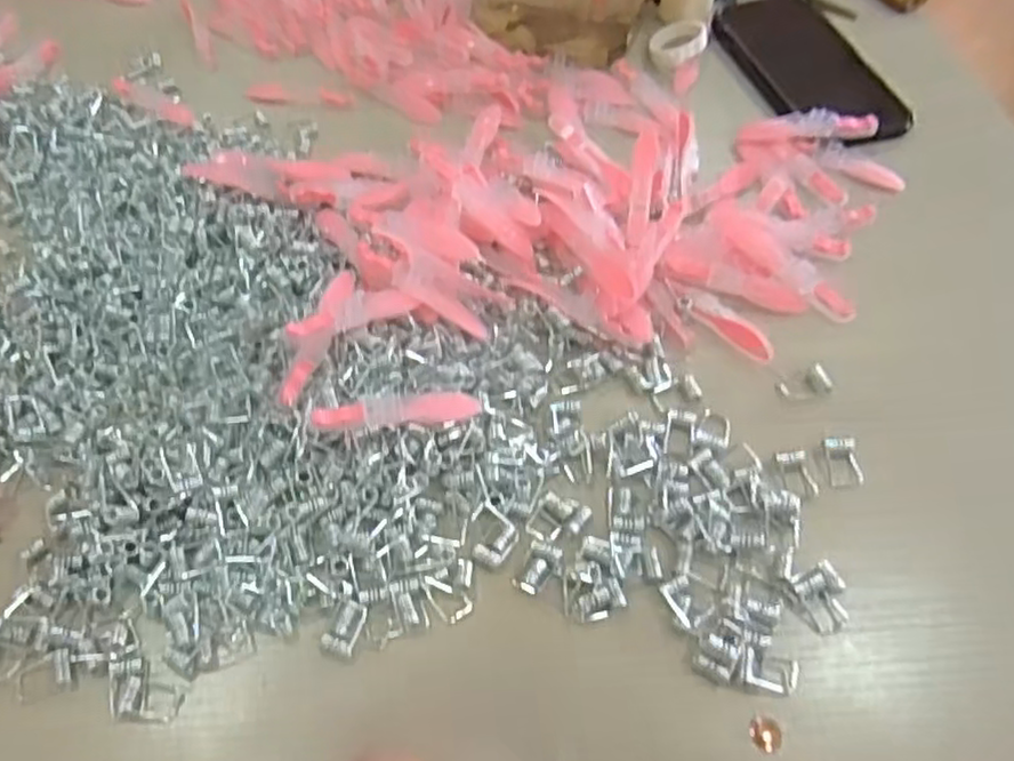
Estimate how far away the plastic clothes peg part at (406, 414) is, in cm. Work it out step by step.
Edges: (309, 416), (482, 406)
Actual size ≈ 8.0 cm
Apparent size = √((482 - 309)² + (416 - 406)²) = 173 px
Focal length ≈ 780 px
Depth = focal length × actual size / apparent size = 780 × 8.0 / 173 = 36.1 cm
